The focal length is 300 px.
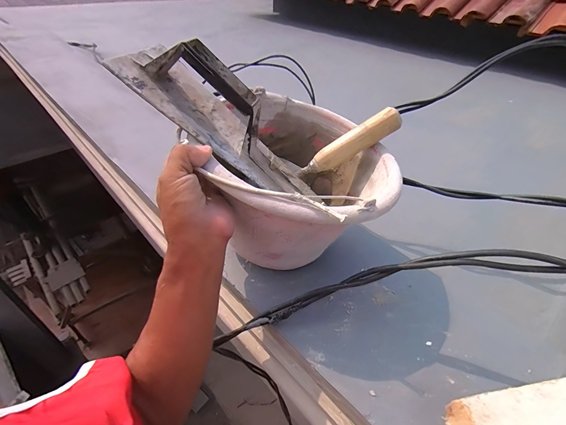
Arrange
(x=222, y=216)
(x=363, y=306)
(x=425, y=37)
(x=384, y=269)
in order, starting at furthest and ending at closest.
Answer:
(x=425, y=37) > (x=363, y=306) > (x=384, y=269) > (x=222, y=216)

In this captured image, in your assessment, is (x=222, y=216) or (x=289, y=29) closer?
(x=222, y=216)

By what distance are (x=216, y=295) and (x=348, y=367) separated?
6.39 inches

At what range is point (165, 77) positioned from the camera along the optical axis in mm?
317

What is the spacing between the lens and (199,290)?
27.9 cm

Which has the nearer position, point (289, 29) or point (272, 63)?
point (272, 63)

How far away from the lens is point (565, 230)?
2.012ft

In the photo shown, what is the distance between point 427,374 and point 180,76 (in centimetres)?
42.8

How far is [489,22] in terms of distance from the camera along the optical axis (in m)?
1.427

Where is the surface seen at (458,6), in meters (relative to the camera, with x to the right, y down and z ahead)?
(0.898, -1.055, 1.522)

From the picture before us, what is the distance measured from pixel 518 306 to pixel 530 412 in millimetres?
355

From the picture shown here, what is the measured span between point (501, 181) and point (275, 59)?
765 mm

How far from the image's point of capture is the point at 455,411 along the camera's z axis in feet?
0.715

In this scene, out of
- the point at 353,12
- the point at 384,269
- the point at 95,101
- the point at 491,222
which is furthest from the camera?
the point at 353,12

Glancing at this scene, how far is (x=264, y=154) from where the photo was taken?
36.8cm

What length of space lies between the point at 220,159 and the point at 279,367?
26.3 centimetres

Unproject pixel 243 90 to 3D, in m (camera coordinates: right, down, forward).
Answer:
(-0.043, -0.132, 0.324)

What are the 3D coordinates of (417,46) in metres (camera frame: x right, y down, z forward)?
(0.754, -0.930, 1.664)

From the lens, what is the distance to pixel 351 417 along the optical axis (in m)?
0.300

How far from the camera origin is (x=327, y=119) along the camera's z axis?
447mm

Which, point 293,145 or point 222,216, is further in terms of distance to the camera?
point 293,145

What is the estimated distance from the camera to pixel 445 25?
1562mm

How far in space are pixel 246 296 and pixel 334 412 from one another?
0.523ft
